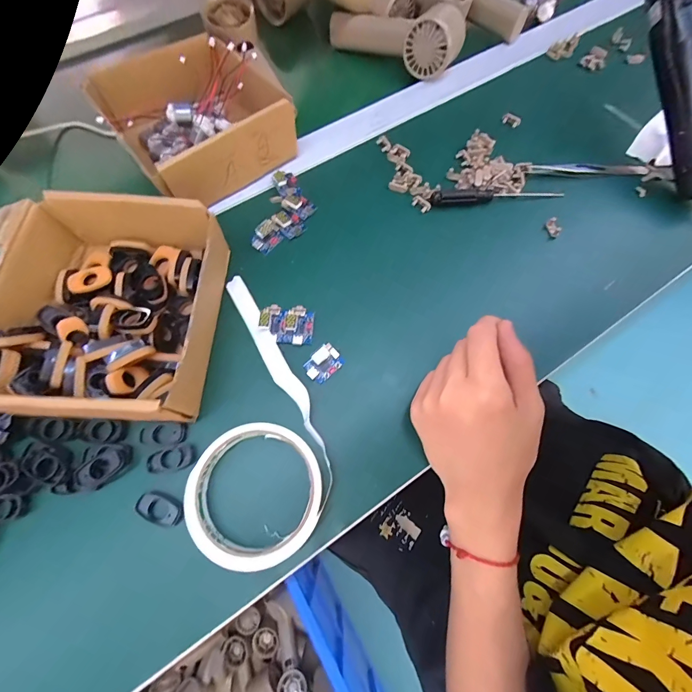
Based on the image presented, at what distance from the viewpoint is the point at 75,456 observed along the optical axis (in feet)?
0.823

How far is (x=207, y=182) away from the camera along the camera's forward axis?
0.313m

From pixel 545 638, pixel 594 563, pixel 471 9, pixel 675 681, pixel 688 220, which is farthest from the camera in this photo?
pixel 471 9

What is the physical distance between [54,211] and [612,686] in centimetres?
48.2

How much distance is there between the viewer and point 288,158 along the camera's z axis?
0.346 m

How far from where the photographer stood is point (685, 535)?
21.3 centimetres

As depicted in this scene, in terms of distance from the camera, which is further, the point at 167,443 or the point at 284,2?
the point at 284,2

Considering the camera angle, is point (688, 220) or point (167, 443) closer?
point (167, 443)

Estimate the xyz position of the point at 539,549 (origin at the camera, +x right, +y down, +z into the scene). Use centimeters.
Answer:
(17.5, 18.5, 30.4)

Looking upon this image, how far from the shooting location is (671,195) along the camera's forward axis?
335 millimetres

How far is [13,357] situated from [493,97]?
1.719ft

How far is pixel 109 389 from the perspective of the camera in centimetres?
24.1

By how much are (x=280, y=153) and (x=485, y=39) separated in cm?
32.3

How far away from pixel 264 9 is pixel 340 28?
125 mm

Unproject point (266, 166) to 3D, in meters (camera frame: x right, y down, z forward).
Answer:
(-0.079, -0.179, 0.335)

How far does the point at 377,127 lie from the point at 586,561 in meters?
0.462

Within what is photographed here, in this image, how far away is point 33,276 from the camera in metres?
0.263

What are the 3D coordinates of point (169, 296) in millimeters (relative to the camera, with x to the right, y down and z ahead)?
(-151, -43, 289)

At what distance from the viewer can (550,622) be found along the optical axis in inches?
9.84

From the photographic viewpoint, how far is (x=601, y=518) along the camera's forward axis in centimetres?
30.0

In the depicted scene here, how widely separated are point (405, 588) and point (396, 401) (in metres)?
0.236

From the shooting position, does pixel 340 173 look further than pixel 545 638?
Yes

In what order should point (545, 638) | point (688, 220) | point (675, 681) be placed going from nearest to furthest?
point (675, 681)
point (545, 638)
point (688, 220)
